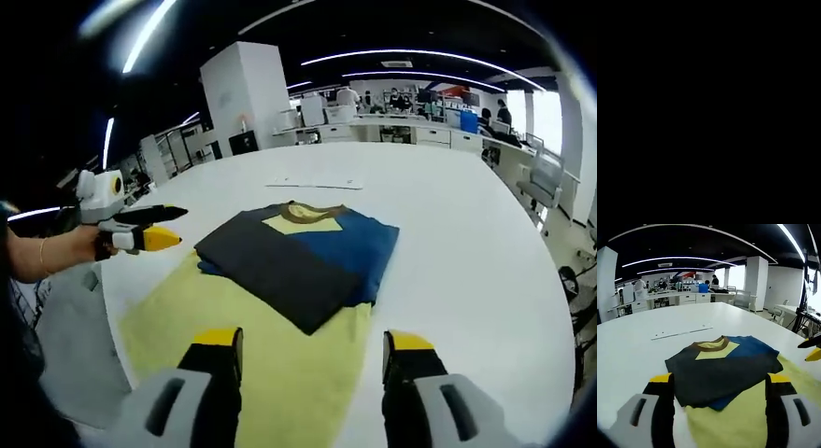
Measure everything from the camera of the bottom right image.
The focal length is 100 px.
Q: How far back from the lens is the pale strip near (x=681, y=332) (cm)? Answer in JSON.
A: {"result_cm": 43}
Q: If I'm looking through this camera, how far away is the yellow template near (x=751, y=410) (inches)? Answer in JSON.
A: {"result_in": 5}
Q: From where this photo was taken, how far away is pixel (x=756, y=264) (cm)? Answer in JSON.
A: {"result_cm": 302}
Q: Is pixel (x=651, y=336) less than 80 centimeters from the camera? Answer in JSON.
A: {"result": true}
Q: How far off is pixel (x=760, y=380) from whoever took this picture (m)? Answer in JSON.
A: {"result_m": 0.20}
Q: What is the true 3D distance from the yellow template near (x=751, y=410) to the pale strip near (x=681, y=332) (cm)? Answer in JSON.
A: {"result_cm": 39}
